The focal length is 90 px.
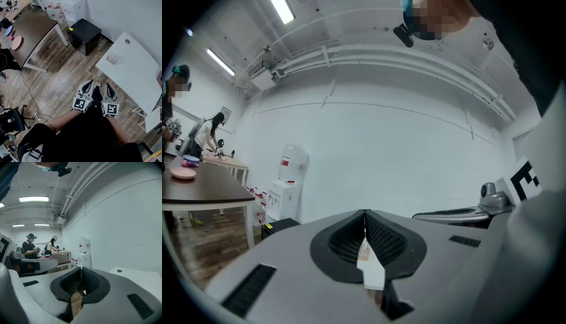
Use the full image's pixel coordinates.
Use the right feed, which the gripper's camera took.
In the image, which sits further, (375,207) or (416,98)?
(416,98)

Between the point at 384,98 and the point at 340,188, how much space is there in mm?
1398

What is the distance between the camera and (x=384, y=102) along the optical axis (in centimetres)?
122.6

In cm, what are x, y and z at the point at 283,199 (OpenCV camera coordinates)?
(-87.6, 39.6, 81.5)

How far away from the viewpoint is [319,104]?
1.33 metres

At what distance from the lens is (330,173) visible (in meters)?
1.10

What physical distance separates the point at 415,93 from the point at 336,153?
5.021 feet

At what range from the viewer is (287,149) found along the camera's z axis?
0.94 metres

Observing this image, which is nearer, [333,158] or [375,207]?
[375,207]

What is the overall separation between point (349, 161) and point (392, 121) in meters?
0.76

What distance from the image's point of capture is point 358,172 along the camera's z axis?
1.07m

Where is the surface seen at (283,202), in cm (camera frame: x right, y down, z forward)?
(-88.1, 43.3, 81.1)

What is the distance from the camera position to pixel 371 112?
1207mm

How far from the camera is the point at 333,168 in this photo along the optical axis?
110.8cm

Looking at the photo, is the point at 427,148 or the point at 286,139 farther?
the point at 286,139

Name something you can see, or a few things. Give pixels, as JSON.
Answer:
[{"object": "water dispenser", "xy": [288, 180]}]

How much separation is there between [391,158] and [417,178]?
0.39 meters

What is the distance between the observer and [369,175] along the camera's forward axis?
3.463ft
